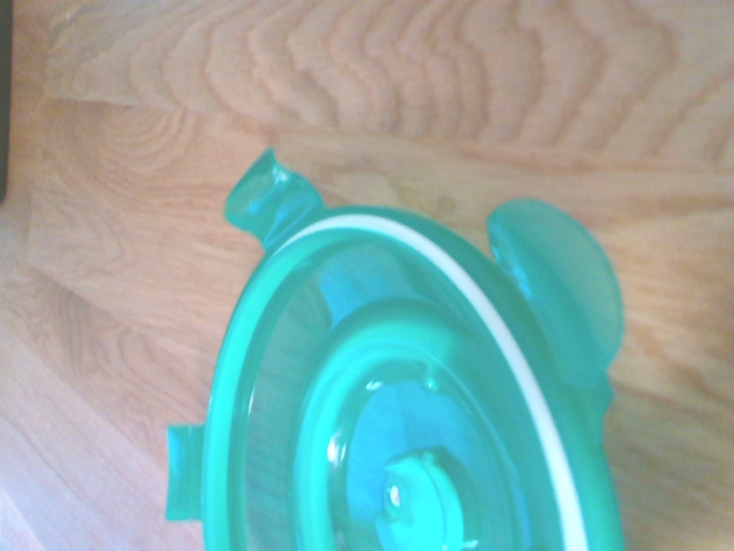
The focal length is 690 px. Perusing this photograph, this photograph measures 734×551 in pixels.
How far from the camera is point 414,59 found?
16.3 cm

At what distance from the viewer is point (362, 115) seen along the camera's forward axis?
0.579ft

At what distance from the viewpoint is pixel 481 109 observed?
0.492 ft

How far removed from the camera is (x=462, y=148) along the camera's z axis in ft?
0.51

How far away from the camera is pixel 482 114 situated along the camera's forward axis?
0.492ft

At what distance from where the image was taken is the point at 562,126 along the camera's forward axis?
13.6 centimetres

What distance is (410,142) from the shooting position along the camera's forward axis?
0.17 metres
